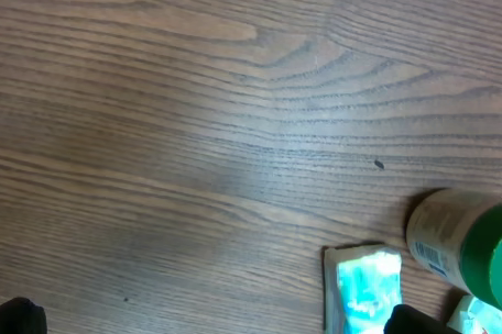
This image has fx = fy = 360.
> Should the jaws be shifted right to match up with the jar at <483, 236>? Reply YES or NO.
YES
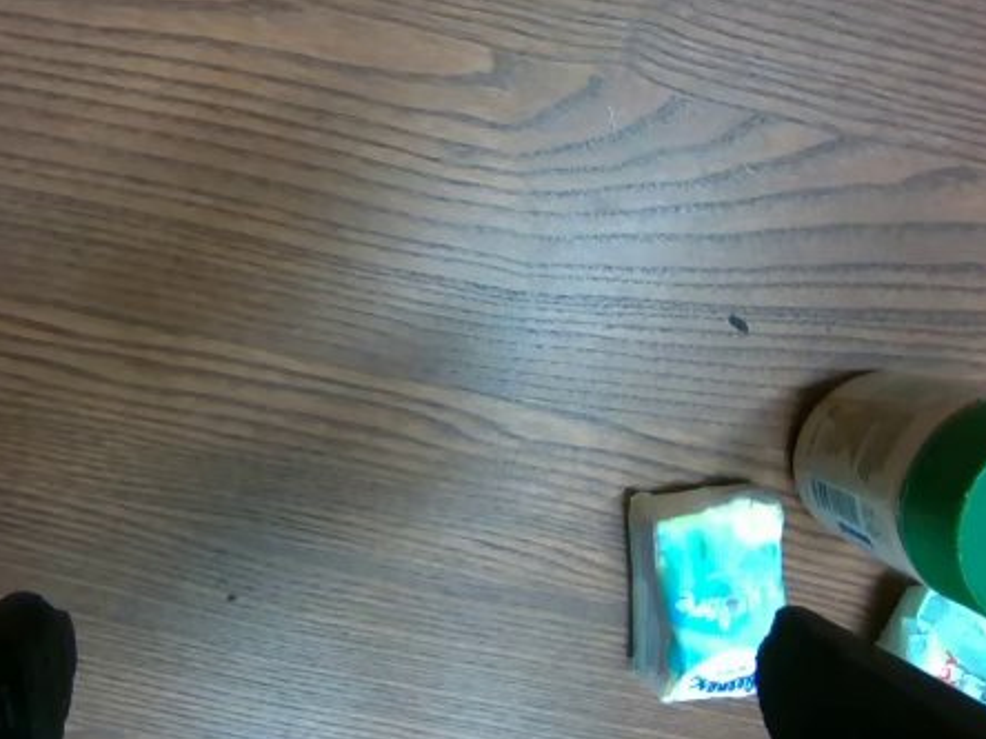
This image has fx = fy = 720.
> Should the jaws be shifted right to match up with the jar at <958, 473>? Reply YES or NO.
YES
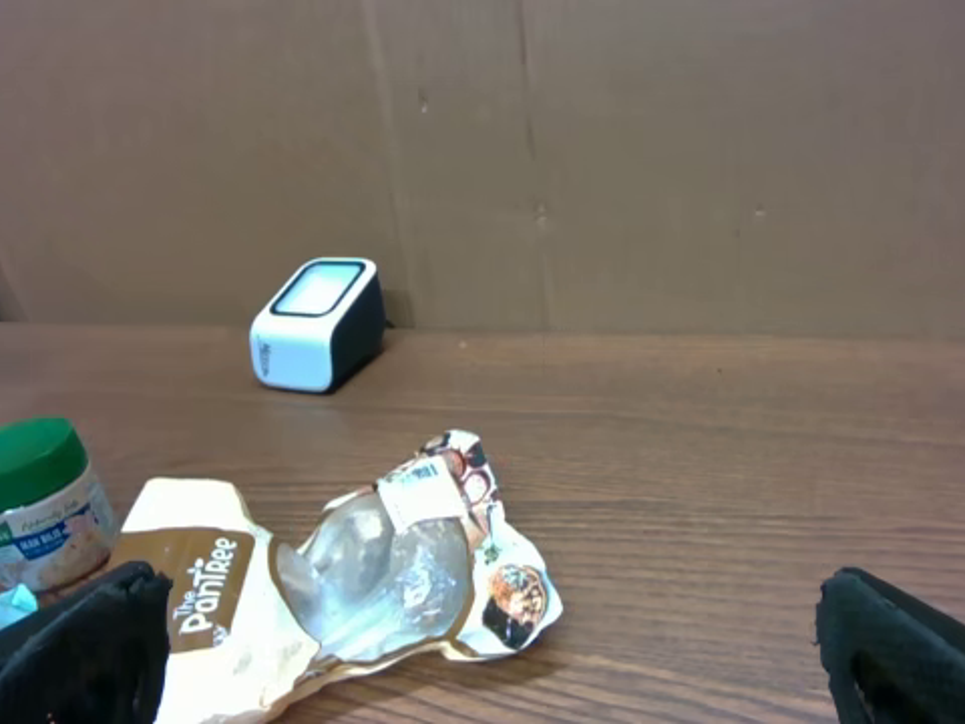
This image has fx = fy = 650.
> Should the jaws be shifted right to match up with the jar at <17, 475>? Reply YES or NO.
NO
